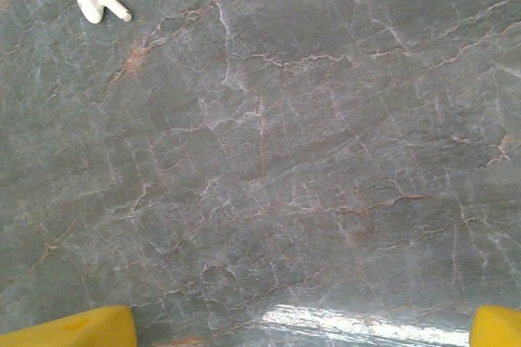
### In the wrist-mounted camera's picture, how far above or below the tool's aim does the white earbud at 91,1 appear? No need to be exact. Write numbers in words.
Up: seventy-eight millimetres.

### How far to go forward till I'm level with the white earbud at 91,1? No need to be exact. Write numbers in words.
One hundred fifty-five millimetres.

### Tell me whether the white earbud at 91,1 sits left of the fingers.
Yes.

